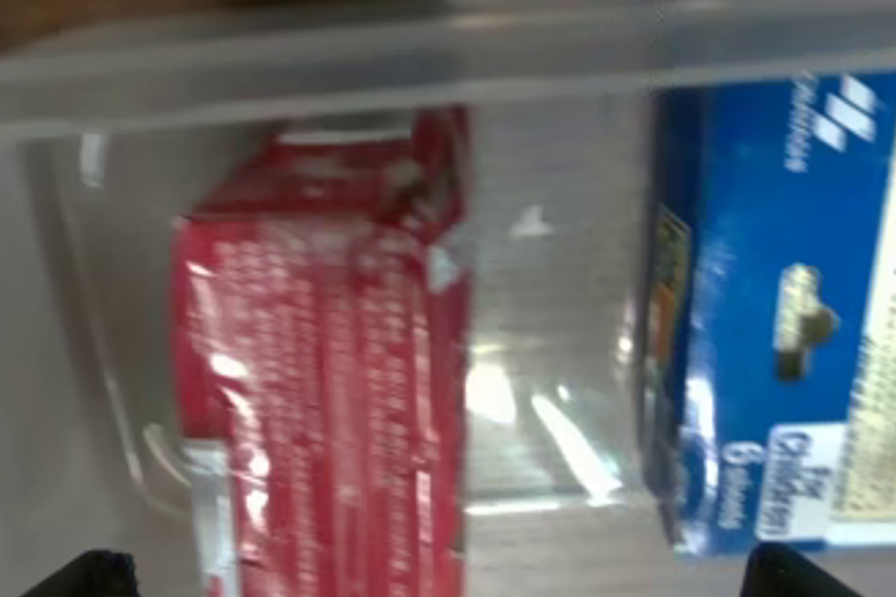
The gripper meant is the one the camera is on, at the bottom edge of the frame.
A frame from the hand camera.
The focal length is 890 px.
- How far left or right should I steer the arm to line up with the red box seen at 280,349 (cm)?
- Left: 1.7 cm
- How far in front of the tool tip does the red box seen at 280,349 sit along the approach axis, ignoring sideways offset?
A: 2.9 cm
B: 1.4 cm
C: 6.1 cm
D: 12.7 cm
- A
